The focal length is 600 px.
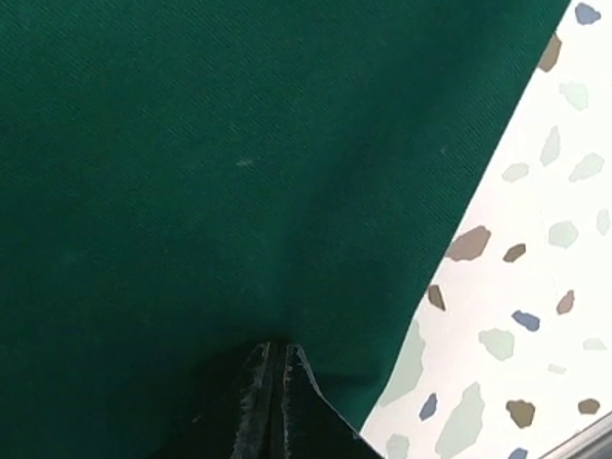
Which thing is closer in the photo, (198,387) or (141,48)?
(141,48)

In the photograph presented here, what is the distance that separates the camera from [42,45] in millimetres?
130

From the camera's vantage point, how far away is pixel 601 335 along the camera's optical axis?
0.840 feet

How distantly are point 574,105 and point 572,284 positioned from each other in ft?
0.24

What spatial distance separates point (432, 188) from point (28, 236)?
0.10 m

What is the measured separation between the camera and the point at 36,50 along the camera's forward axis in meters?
0.13

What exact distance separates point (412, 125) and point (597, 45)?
106mm

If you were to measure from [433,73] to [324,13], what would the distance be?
0.103ft

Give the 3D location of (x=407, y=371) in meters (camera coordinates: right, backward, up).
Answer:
(0.038, -0.224, -0.054)

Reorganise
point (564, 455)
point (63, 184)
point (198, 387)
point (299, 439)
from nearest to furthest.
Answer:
point (299, 439) → point (63, 184) → point (198, 387) → point (564, 455)

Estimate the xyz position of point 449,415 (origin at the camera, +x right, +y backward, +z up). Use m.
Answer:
(0.057, -0.237, -0.074)

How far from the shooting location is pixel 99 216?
13.9 cm

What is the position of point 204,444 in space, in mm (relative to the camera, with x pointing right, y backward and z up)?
(-15, -85, -31)

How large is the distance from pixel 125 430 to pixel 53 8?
4.01 inches

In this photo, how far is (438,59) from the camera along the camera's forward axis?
15.2 cm

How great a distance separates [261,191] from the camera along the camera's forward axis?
0.487ft

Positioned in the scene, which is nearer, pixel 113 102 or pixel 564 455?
pixel 113 102

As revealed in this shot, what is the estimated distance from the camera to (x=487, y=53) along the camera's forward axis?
0.502 feet

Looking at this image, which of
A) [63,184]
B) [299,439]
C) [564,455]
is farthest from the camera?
[564,455]

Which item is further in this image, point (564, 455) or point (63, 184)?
point (564, 455)

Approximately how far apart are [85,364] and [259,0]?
0.10 metres

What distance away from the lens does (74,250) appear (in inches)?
5.48

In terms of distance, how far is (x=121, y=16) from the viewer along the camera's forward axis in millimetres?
134
